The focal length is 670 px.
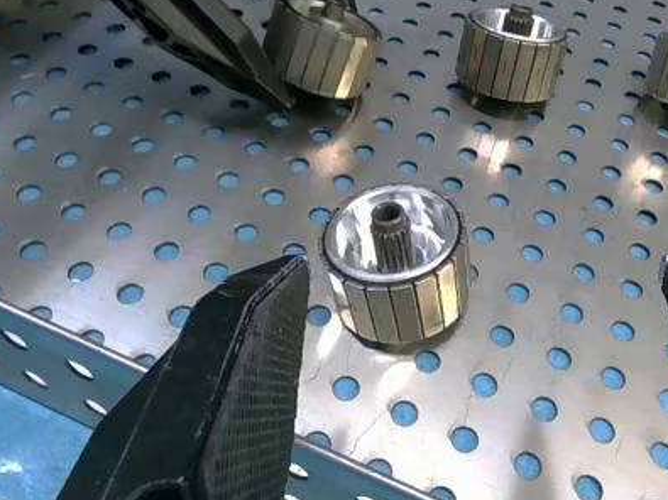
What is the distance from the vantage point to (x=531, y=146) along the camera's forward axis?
0.22m

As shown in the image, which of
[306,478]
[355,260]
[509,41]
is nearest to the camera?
[306,478]

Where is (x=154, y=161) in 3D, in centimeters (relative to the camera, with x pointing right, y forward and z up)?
(-5.3, 20.5, 2.7)

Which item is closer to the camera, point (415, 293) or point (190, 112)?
point (415, 293)

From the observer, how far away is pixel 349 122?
220mm

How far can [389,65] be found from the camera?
0.24 meters

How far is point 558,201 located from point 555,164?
0.056 ft

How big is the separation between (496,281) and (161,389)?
12.7 centimetres

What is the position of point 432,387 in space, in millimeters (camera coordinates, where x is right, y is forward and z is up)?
(24, 160, -33)

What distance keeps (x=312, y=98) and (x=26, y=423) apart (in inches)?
5.07

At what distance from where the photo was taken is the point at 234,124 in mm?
217

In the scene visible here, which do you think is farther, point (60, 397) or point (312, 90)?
point (312, 90)

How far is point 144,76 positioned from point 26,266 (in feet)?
0.27

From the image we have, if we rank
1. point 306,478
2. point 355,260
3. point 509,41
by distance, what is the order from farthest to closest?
point 509,41 → point 355,260 → point 306,478

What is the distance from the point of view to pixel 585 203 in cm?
20.2

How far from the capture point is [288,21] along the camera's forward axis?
21.3 cm

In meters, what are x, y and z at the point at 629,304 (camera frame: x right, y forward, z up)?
(0.083, 0.179, -0.016)

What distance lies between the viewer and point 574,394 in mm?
160

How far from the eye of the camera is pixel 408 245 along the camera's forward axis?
0.16 metres

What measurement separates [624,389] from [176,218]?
128 millimetres

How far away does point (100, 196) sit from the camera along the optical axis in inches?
7.67

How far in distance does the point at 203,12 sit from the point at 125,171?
0.05 meters
